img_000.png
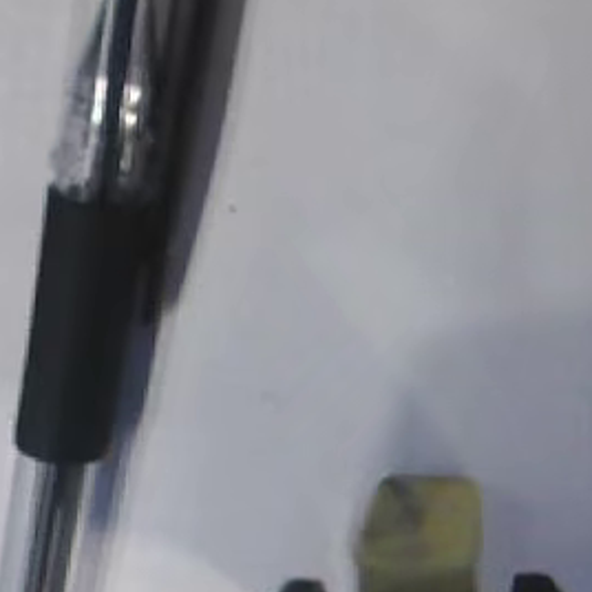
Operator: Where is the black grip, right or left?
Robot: left
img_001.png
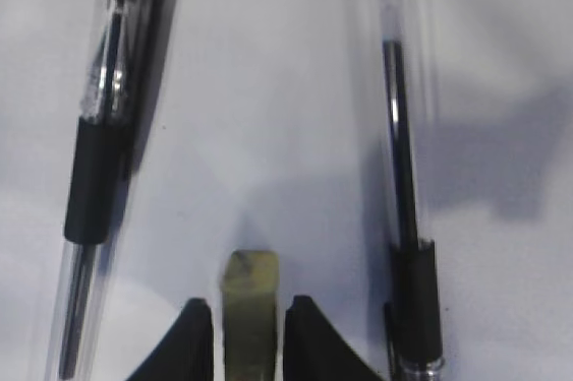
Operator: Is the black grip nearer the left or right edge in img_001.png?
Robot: left
